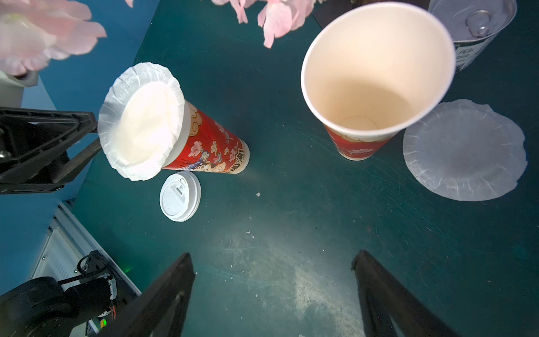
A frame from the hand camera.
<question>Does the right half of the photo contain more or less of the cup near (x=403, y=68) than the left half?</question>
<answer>More.</answer>
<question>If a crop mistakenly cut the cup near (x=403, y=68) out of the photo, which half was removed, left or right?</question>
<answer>Right.</answer>
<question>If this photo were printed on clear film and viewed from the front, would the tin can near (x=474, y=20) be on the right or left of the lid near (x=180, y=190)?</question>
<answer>Right.</answer>
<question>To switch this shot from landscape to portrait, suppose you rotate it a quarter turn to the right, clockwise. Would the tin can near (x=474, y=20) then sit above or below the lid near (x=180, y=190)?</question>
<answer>Below.</answer>
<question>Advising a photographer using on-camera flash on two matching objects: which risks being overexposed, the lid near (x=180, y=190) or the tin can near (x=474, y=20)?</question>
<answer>The tin can.</answer>
